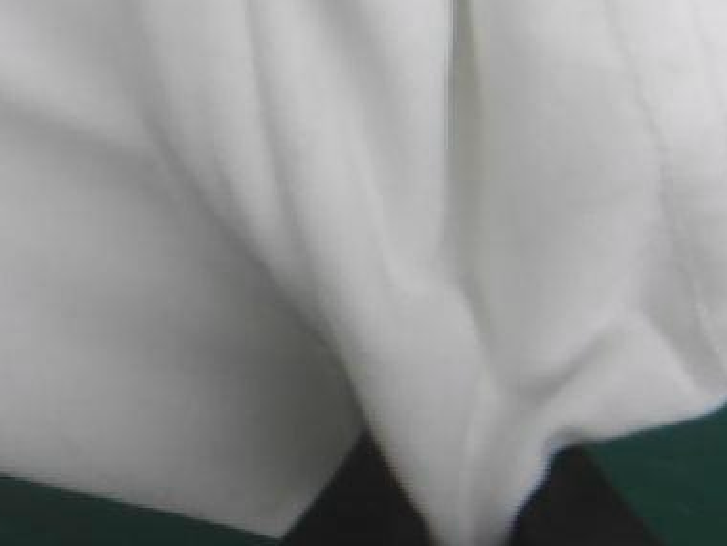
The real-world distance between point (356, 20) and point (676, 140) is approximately 4.0 cm.
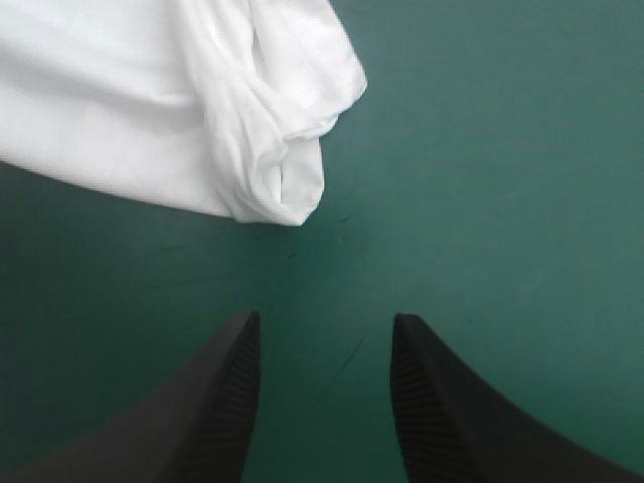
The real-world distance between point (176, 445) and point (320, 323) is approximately 18.4 cm.
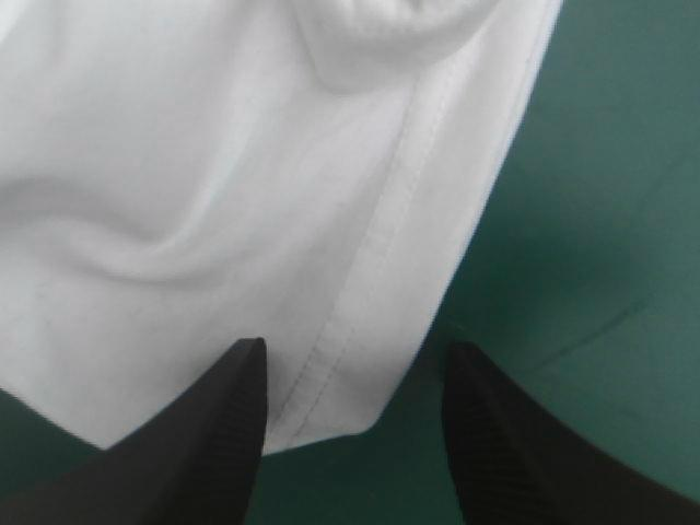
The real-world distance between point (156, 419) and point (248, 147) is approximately 5.8 cm.
